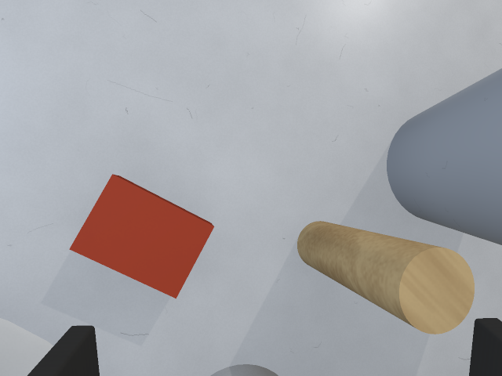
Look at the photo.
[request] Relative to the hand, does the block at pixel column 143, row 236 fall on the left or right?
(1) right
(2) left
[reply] 2
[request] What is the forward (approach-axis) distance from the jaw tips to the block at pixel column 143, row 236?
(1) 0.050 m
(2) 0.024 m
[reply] 1
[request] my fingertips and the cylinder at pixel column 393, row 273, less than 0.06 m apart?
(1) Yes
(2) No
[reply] 1
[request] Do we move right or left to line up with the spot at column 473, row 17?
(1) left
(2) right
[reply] 2
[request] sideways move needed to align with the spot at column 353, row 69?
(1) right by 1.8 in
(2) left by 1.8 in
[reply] 1
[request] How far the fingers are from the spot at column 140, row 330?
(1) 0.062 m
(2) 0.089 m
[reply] 2
